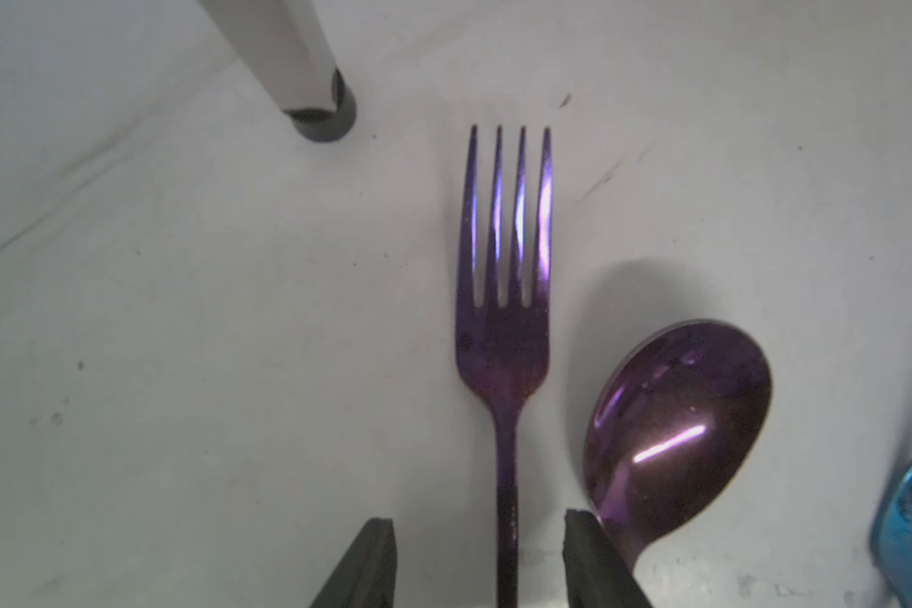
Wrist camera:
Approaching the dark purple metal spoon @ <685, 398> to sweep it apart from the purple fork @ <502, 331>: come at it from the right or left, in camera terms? left
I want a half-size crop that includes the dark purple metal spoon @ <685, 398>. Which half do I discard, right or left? left
